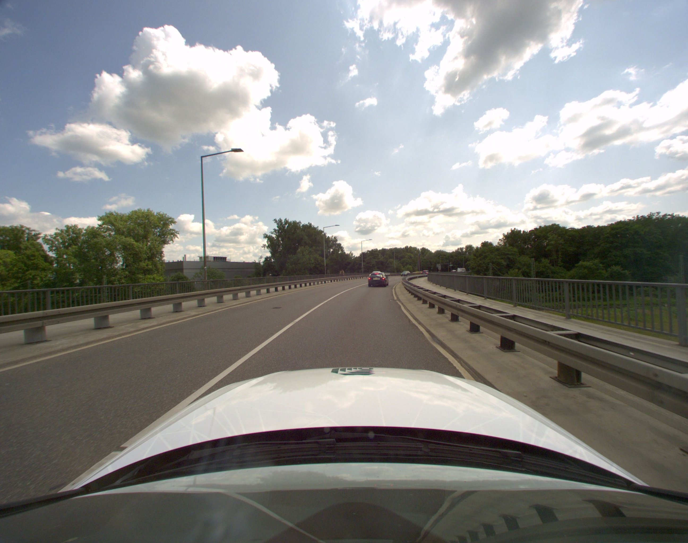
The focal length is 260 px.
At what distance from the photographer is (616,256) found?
7177 centimetres

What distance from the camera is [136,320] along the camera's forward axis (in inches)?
308

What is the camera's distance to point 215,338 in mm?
5848

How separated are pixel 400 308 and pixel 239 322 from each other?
5977mm

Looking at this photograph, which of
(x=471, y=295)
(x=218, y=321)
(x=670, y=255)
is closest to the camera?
(x=218, y=321)

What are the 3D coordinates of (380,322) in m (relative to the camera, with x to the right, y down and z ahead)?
(0.98, 1.57, 7.87)

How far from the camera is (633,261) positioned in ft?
239

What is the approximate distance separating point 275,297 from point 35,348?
10.1 meters

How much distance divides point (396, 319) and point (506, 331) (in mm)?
4495

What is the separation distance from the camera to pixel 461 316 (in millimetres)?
5712

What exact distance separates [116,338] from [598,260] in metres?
89.3

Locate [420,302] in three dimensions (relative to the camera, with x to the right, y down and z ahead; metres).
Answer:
(3.17, 1.44, 11.47)

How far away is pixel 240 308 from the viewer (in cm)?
1076

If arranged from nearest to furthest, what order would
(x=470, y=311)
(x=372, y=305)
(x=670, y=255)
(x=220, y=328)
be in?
(x=470, y=311), (x=220, y=328), (x=372, y=305), (x=670, y=255)

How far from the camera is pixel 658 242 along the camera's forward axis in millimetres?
71486

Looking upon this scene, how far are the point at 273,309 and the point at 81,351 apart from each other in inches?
227

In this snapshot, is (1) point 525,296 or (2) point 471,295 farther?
(2) point 471,295

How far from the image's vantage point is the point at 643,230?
7275 centimetres

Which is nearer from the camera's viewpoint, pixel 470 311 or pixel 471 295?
pixel 470 311

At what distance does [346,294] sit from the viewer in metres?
16.7

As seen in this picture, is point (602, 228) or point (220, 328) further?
point (602, 228)

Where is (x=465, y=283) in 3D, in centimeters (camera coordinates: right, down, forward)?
(635, 74, 1401)

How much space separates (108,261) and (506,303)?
4075 inches
